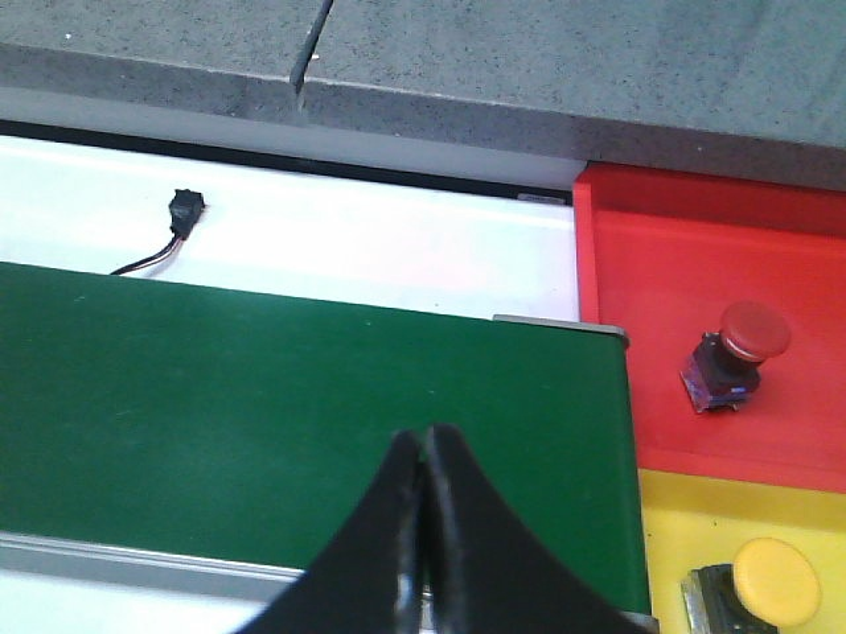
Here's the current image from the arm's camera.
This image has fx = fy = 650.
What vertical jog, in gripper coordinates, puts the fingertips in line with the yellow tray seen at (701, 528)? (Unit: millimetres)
Shift 185 millimetres down.
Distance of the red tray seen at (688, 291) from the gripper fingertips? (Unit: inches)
Close to 16.6 inches.
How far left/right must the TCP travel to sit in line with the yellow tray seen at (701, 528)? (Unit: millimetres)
Close to 158 millimetres to the right.
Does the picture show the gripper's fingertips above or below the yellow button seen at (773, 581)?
In the picture, the gripper's fingertips are above the yellow button seen at (773, 581).
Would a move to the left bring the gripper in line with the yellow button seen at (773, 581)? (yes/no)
no
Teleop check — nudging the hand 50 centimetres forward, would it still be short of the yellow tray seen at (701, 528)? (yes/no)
no
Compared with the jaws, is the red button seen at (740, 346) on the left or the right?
Should be right.
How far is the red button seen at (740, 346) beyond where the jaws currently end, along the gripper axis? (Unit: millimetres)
Looks like 240 millimetres.
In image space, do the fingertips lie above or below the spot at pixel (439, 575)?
In the camera image, the fingertips are above the spot at pixel (439, 575).
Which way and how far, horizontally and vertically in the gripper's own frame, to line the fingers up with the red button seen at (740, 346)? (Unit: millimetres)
Shift 176 millimetres to the right and 82 millimetres down.
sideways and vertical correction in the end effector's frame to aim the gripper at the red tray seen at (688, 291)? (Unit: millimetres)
To center the red tray seen at (688, 291) on the tool axis, the gripper moves 194 millimetres to the right and 92 millimetres down.
